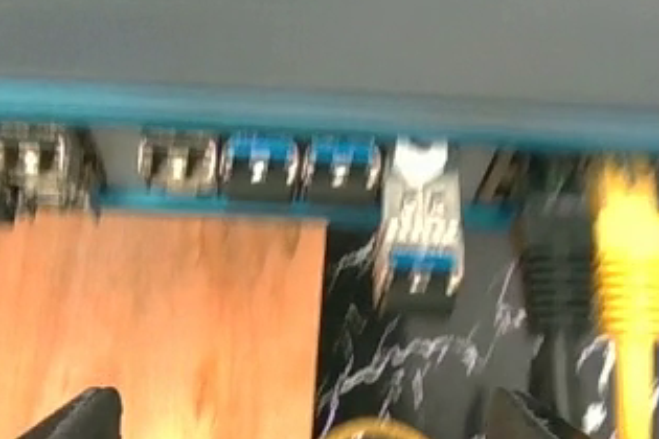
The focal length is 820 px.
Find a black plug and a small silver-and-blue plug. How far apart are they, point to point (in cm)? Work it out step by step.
Black plug: pixel (551, 262), depth ≈ 14.5 cm
Small silver-and-blue plug: pixel (421, 243), depth ≈ 14.0 cm
Offset across the image ≈ 2.4 cm
Depth offset = 14.5 - 14.0 = 0.5 cm
Total distance = √(offset across the image² + depth offset²) = √(2.4² + 0.5²) = 2.5 cm
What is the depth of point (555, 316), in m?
0.143
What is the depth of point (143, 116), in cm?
13.9
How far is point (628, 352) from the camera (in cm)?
14.3
